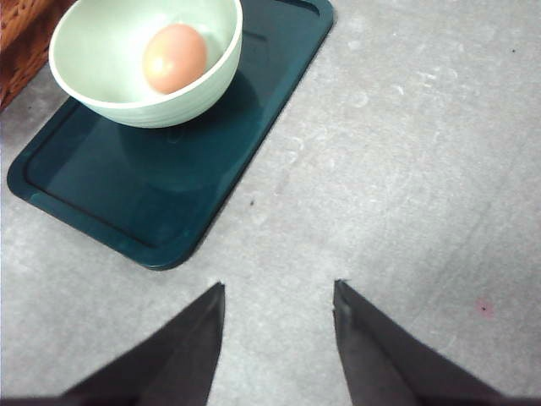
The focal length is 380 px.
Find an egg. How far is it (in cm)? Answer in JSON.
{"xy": [175, 52], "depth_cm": 28.1}
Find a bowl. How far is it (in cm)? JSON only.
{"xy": [100, 38], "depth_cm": 28.2}
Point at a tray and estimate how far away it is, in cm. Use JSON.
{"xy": [145, 190], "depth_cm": 27.6}
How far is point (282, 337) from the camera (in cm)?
23.1
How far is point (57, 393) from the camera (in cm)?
22.8
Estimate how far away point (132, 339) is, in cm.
23.8
